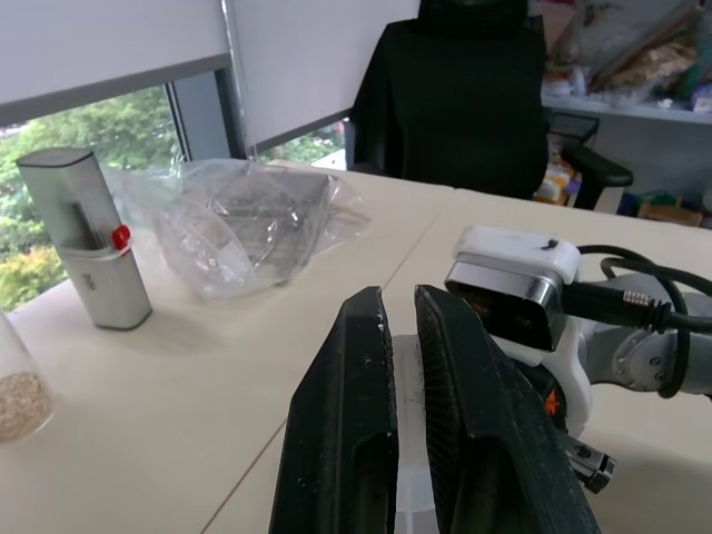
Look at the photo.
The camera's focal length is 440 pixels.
Q: How far is the surface at (582, 349) to the surface at (686, 57) in millimetres?
A: 1594mm
Q: Which of the surface at (582, 349) and the surface at (604, 80) is the camera farther from?
A: the surface at (604, 80)
Q: Depth to the surface at (240, 48), please. Give it in millimetres.
A: 1005mm
Q: Need depth of the surface at (315, 231) from the camera. Give it in millimetres.
A: 561mm
Q: how far away is the surface at (240, 48) from the surface at (315, 231)
Give it in millimetres.
A: 676mm
Q: Distance of the surface at (299, 125) from the lens in millimetres?
A: 1240mm
Q: How distant is the surface at (604, 80) from the surface at (253, 273) in millimetres?
A: 1586mm
